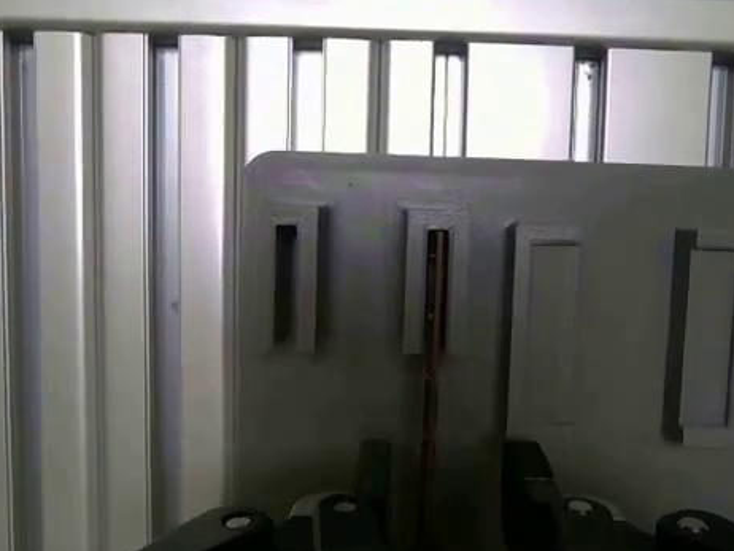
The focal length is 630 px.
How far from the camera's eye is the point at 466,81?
17.4 centimetres

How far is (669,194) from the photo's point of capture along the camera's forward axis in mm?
165

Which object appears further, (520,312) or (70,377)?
(70,377)

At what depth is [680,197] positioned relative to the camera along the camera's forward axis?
0.17m

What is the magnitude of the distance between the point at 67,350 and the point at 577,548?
14.9 centimetres

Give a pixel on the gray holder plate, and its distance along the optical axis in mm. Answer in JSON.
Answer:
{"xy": [604, 410], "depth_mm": 171}

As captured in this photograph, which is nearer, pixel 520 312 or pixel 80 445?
pixel 520 312

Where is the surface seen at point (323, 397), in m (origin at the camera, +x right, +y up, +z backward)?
(-0.012, -0.033, -0.173)

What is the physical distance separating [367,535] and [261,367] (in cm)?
8.0

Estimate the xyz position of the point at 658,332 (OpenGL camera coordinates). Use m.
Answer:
(0.080, -0.016, -0.168)

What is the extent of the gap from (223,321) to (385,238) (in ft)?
0.17

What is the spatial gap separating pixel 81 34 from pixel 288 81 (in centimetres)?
5.8

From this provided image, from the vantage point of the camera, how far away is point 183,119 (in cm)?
17.7

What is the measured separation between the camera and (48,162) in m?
0.18

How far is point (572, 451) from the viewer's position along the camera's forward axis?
17.2 cm

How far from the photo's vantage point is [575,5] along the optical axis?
0.17 metres

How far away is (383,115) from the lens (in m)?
0.18
